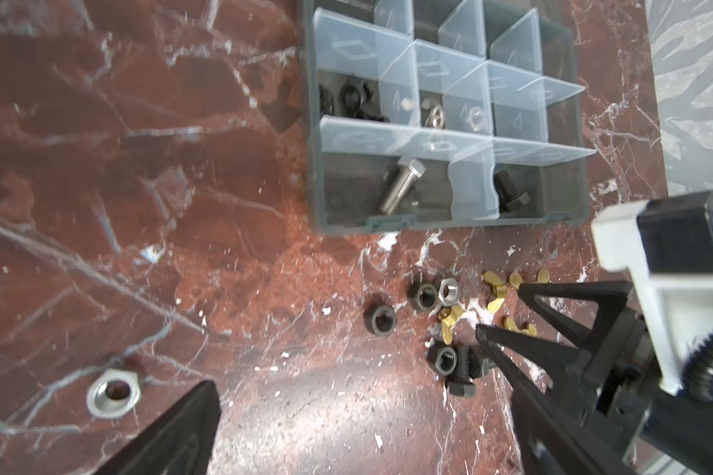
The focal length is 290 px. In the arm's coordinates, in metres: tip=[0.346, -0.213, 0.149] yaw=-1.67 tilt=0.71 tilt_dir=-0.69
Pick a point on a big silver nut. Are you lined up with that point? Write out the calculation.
Big silver nut: pixel (107, 404)
Spot straight below the gripper: (285, 326)
Gap right in the picture ≈ -0.101 m
Gap up in the picture ≈ -0.032 m
Picture right, in the arm's axes = (cos(yaw), sin(yaw)) = (cos(-1.67), sin(-1.67)) = (-0.099, -0.995)
Picture up, in the arm's axes = (-sin(yaw), cos(yaw)) = (0.995, -0.099)
Move = gap right × picture right + gap up × picture up = -0.101 × (-0.099, -0.995) + (-0.032) × (0.995, -0.099) = (-0.022, 0.104) m
Target = tip + move = (0.346, -0.213) + (-0.022, 0.104) = (0.324, -0.109) m
Length of the move = √((-0.022)² + 0.104²) = 0.106 m
Lined up (within 0.02 m)? 0.106 ≥ 0.02, so no
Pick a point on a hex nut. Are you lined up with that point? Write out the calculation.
Hex nut: pixel (442, 352)
Spot straight below the gripper: (285, 326)
Gap right in the picture ≈ 0.137 m
Gap up in the picture ≈ -0.030 m
Picture right, in the arm's axes = (cos(yaw), sin(yaw)) = (cos(-1.67), sin(-1.67)) = (-0.099, -0.995)
Picture up, in the arm's axes = (-sin(yaw), cos(yaw)) = (0.995, -0.099)
Move = gap right × picture right + gap up × picture up = 0.137 × (-0.099, -0.995) + (-0.030) × (0.995, -0.099) = (-0.043, -0.133) m
Target = tip + move = (0.346, -0.213) + (-0.043, -0.133) = (0.303, -0.346) m
Length of the move = √((-0.043)² + (-0.133)²) = 0.140 m
Lined up (within 0.02 m)? 0.140 ≥ 0.02, so no
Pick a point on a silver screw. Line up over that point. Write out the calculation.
Silver screw: pixel (411, 166)
Spot straight below the gripper: (285, 326)
Gap right in the picture ≈ 0.094 m
Gap up in the picture ≈ 0.120 m
Picture right, in the arm's axes = (cos(yaw), sin(yaw)) = (cos(-1.67), sin(-1.67)) = (-0.099, -0.995)
Picture up, in the arm's axes = (-sin(yaw), cos(yaw)) = (0.995, -0.099)
Move = gap right × picture right + gap up × picture up = 0.094 × (-0.099, -0.995) + 0.120 × (0.995, -0.099) = (0.110, -0.105) m
Target = tip + move = (0.346, -0.213) + (0.110, -0.105) = (0.456, -0.318) m
Length of the move = √(0.110² + (-0.105)²) = 0.152 m
Lined up already (within 0.02 m)? 0.152 ≥ 0.02, so no
